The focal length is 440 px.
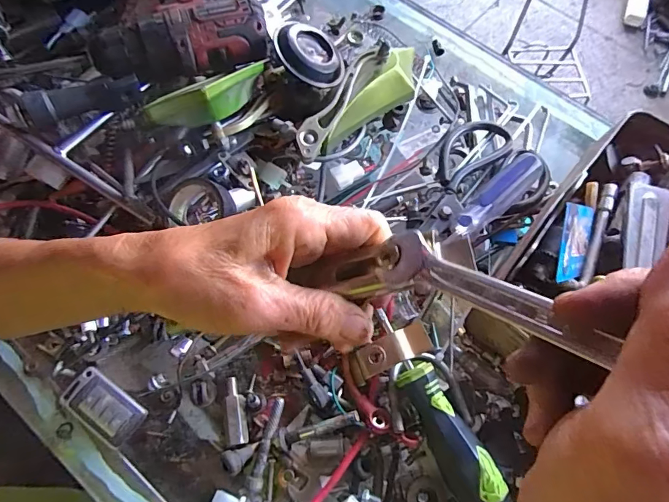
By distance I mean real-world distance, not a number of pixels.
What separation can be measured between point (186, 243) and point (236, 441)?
0.572ft

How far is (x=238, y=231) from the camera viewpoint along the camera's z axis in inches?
7.84

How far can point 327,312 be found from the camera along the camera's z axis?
20.6cm

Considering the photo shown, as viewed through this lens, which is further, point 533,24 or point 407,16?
point 533,24

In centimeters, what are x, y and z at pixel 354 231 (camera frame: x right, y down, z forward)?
(1.0, -1.0, 21.0)

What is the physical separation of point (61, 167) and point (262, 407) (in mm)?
248

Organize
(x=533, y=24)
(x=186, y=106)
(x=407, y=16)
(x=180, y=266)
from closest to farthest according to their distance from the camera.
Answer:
(x=180, y=266) < (x=186, y=106) < (x=407, y=16) < (x=533, y=24)

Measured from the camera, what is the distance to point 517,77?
473 mm

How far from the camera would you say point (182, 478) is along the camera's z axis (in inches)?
12.31

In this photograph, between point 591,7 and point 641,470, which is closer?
point 641,470

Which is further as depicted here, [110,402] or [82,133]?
[82,133]

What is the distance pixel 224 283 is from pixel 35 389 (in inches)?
9.77

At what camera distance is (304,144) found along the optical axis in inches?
14.46

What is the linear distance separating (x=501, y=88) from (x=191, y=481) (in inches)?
18.15

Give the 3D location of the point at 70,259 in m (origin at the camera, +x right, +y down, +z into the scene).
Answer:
(-0.135, 0.005, 0.225)

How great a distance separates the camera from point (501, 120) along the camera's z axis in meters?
0.436

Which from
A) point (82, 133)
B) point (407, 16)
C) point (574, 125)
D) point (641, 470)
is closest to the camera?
point (641, 470)

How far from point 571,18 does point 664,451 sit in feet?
7.659

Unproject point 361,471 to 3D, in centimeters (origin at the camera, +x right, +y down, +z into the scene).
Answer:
(1.9, 15.3, 30.6)

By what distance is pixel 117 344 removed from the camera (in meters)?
0.339

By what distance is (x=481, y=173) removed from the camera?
40.8cm

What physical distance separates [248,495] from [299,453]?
4.3 cm

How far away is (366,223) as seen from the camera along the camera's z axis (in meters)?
0.212
